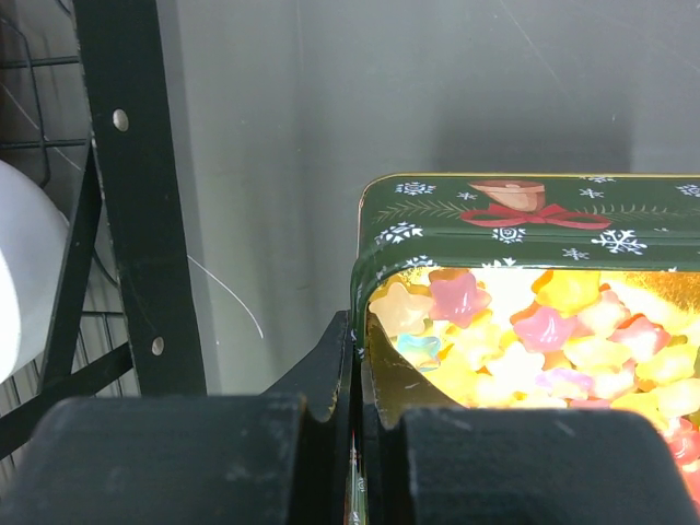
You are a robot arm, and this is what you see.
Prompt: what is distance of the tin at 438,224 to the camera
Give it in millimetres.
Response: 107 millimetres

Prompt: Depth reading at the point at 629,218 (millimetres)?
Response: 107 millimetres

Prompt: So how far away from us is the point at 268,293 in this picture (millimetres)?
Response: 243 millimetres

Prompt: I need the actual distance from the point at 604,95 to the tin at 438,224, not the on-screen one. Give it in millimetres.
Response: 160 millimetres

Prompt: Check whether the point at 143,208 lies at a greater depth than the point at 604,95. True or false?
Response: false

Prompt: How far off is the point at 664,49 from whoever took this picture (millimetres)?
Response: 200 millimetres

Prompt: Say whether the point at 197,345 is located less than 320 millimetres from the camera that shot this. True or false?
Response: true

